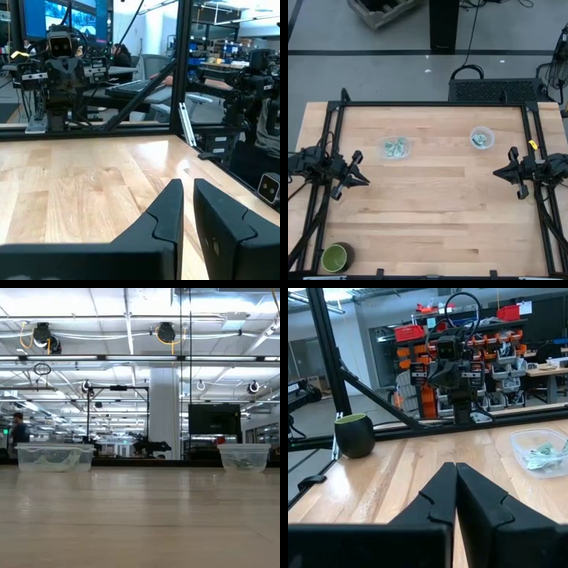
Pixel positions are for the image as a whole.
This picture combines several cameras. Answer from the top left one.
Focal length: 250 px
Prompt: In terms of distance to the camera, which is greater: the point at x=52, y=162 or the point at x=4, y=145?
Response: the point at x=4, y=145

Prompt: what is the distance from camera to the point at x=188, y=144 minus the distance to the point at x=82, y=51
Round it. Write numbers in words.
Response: five inches

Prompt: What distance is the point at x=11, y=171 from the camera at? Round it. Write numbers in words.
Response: twenty-one inches

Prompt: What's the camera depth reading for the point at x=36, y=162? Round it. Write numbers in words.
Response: twenty-three inches

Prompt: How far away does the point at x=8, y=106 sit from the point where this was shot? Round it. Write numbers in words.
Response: one hundred seventy inches

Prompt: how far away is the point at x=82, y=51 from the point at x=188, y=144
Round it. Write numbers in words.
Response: fifteen inches

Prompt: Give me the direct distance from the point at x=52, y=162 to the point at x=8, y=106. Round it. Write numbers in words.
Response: one hundred sixty-eight inches

